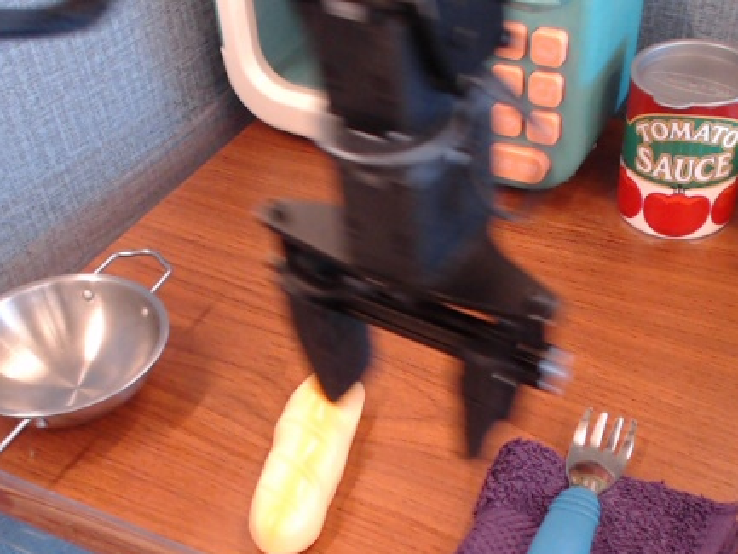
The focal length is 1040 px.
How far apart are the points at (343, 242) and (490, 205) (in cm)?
4.5
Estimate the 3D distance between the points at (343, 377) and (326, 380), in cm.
0.7
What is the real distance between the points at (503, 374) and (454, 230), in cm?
4.3
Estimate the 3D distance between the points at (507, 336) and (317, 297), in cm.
6.4
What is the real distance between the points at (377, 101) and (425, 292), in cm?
5.7
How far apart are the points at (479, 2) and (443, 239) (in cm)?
6.6
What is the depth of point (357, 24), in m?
0.243
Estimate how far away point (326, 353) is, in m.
0.334
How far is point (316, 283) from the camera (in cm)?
32.2
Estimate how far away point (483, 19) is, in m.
0.248
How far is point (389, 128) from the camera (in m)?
0.258
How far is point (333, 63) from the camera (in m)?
0.255
